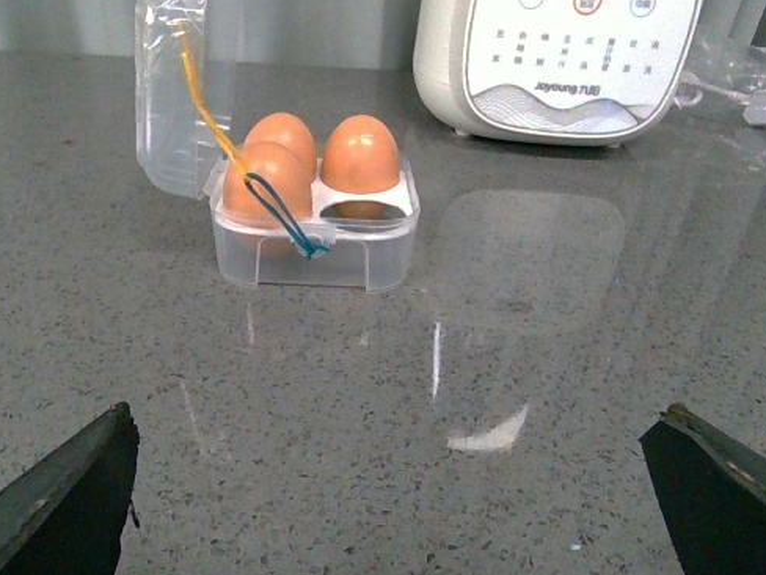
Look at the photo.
In camera coordinates, the egg located at (284, 129) has a depth of 0.319 m.
